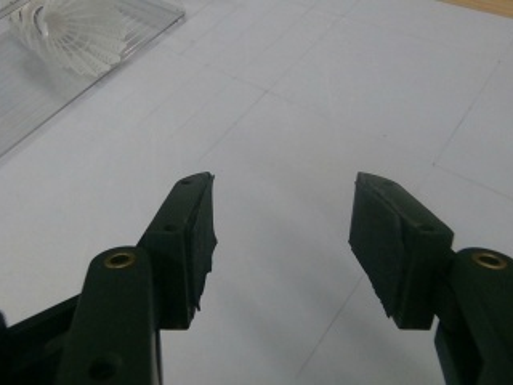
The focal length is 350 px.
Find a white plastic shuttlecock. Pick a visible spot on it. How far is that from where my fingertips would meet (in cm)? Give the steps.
Where the fingertips would meet: at (283, 212), depth ≈ 11.2 cm
White plastic shuttlecock: at (71, 29), depth ≈ 28.9 cm
Ahead = object depth − fingertip depth = 28.9 − 11.2 = 17.7 cm
Right of the fingertips ≈ -16.3 cm
Down from the fingertips ≈ -14.3 cm
Total distance = √(ahead² + right² + down²) = √(17.7² + (-16.3)² + (-14.3)²) = 28.0 cm
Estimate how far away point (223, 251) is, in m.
0.187
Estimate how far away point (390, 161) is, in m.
0.203
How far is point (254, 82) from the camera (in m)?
0.256
